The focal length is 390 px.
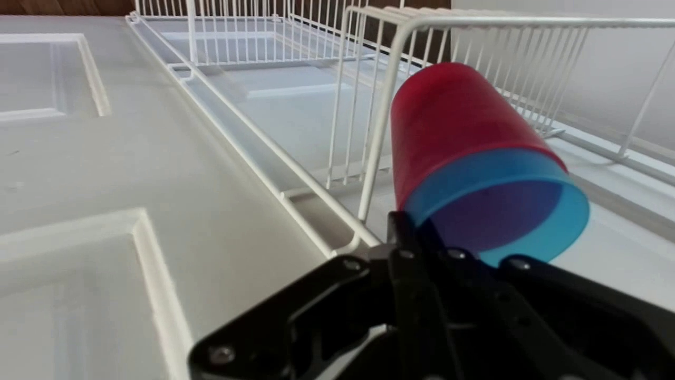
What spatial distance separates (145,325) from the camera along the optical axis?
0.213m

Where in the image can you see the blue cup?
(565,220)

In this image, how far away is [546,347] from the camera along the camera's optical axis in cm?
7.8

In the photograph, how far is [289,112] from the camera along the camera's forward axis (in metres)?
0.497

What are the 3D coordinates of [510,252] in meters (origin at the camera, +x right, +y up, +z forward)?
(0.083, -0.029, 0.189)

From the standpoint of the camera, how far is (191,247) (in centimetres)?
26.5

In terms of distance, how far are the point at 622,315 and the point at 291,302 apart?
84 mm

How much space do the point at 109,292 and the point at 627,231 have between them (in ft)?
1.194

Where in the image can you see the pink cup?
(464, 116)

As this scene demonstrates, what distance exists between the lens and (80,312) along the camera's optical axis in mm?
215

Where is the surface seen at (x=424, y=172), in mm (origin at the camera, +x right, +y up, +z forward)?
(34, 8, 159)

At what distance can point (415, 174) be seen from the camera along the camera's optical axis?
0.164m

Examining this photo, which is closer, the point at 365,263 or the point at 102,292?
the point at 365,263

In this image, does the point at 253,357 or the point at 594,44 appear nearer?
the point at 253,357

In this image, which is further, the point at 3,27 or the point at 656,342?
the point at 3,27

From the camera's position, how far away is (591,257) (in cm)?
27.8

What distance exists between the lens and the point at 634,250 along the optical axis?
28.0 cm

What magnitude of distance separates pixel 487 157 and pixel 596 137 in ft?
1.083

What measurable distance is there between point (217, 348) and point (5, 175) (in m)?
0.340
